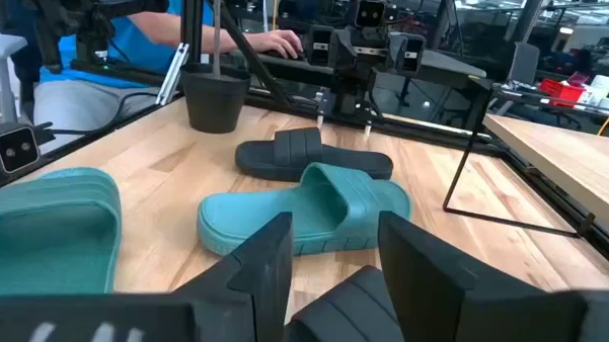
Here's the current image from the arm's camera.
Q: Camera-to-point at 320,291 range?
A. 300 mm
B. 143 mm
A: A
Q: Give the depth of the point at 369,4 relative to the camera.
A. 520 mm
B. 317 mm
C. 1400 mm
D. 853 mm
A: A
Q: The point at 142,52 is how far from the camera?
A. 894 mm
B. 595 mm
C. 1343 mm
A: A
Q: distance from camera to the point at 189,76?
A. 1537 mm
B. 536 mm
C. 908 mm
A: B
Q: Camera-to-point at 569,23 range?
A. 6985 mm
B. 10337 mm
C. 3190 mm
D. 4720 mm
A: C
